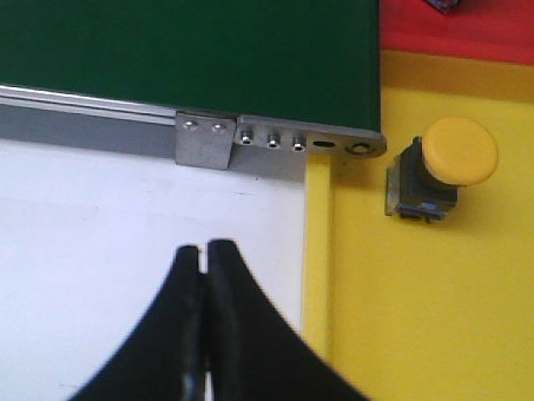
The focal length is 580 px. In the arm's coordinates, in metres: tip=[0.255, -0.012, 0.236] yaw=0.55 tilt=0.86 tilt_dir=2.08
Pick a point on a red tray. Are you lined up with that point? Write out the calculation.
Red tray: at (523, 17)
Spot straight below the gripper: (195, 388)
Offset right in the picture ≈ 0.241 m
Offset up in the picture ≈ 0.246 m
Picture right, in the arm's axes = (cos(yaw), sin(yaw)) = (cos(0.55), sin(0.55)) = (0.853, 0.523)
Picture up, in the arm's axes = (-sin(yaw), cos(yaw)) = (-0.523, 0.853)
Move = offset right × picture right + offset up × picture up = 0.241 × (0.853, 0.523) + 0.246 × (-0.523, 0.853) = (0.077, 0.336) m
Goal = tip + move = (0.255, -0.012) + (0.077, 0.336) = (0.332, 0.324) m
Length of the move = √(0.077² + 0.336²) = 0.345 m
Lined up (within 0.02 m)? 0.345 ≥ 0.02, so no
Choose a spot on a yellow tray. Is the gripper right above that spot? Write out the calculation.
Yellow tray: at (449, 317)
Spot straight below the gripper: (195, 388)
Offset right in the picture ≈ 0.145 m
Offset up in the picture ≈ 0.035 m
Picture right, in the arm's axes = (cos(yaw), sin(yaw)) = (cos(0.55), sin(0.55)) = (0.853, 0.523)
Picture up, in the arm's axes = (-sin(yaw), cos(yaw)) = (-0.523, 0.853)
Move = offset right × picture right + offset up × picture up = 0.145 × (0.853, 0.523) + 0.035 × (-0.523, 0.853) = (0.105, 0.106) m
Goal = tip + move = (0.255, -0.012) + (0.105, 0.106) = (0.360, 0.094) m
Length of the move = √(0.105² + 0.106²) = 0.149 m
Lined up (within 0.02 m)? 0.149 ≥ 0.02, so no
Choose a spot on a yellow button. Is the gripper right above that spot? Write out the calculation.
Yellow button: at (460, 150)
Spot straight below the gripper: (195, 388)
Offset right in the picture ≈ 0.134 m
Offset up in the picture ≈ 0.103 m
Picture right, in the arm's axes = (cos(yaw), sin(yaw)) = (cos(0.55), sin(0.55)) = (0.853, 0.523)
Picture up, in the arm's axes = (-sin(yaw), cos(yaw)) = (-0.523, 0.853)
Move = offset right × picture right + offset up × picture up = 0.134 × (0.853, 0.523) + 0.103 × (-0.523, 0.853) = (0.060, 0.158) m
Goal = tip + move = (0.255, -0.012) + (0.060, 0.158) = (0.315, 0.146) m
Length of the move = √(0.060² + 0.158²) = 0.169 m
Lined up (within 0.02 m)? 0.169 ≥ 0.02, so no
